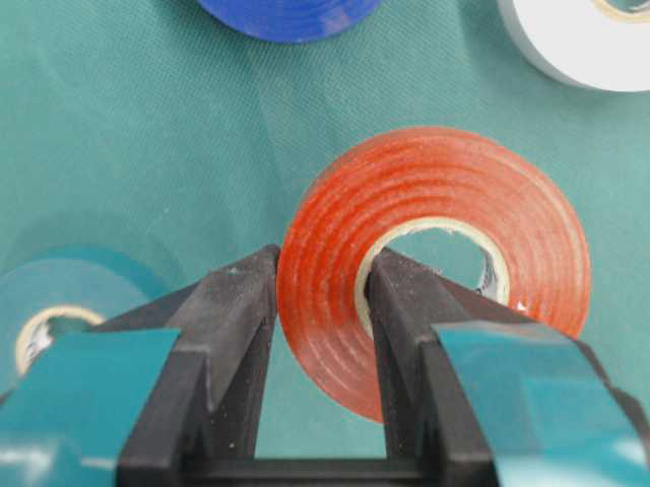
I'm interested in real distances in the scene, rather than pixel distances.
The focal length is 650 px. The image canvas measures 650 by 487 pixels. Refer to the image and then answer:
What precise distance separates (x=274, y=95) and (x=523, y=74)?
8.5 cm

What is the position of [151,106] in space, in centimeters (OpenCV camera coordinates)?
(-5.7, -4.5, 22.2)

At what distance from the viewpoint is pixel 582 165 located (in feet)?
0.742

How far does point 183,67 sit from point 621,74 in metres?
0.142

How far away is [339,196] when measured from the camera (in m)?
0.137

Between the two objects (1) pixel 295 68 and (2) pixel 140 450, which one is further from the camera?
(1) pixel 295 68

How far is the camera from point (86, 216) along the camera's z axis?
9.11 inches

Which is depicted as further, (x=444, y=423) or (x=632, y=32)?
(x=632, y=32)

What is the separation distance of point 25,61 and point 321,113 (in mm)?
102

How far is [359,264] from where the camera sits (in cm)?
14.1

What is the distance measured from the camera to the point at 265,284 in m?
0.134

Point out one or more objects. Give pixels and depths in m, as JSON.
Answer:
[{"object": "red tape roll", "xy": [437, 194], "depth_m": 0.136}, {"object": "teal tape roll", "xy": [71, 294], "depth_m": 0.222}, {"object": "blue tape roll", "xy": [289, 15], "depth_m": 0.199}, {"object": "white tape roll", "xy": [584, 42], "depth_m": 0.200}, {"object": "green counter", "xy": [153, 133], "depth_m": 0.225}]

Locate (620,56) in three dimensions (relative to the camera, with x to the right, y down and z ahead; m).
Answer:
(0.095, -0.057, 0.201)

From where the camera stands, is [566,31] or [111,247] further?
[111,247]

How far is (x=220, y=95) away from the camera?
0.727 ft

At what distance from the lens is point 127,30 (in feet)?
0.711

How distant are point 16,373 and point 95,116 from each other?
0.095 meters

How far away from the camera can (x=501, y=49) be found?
0.217 m
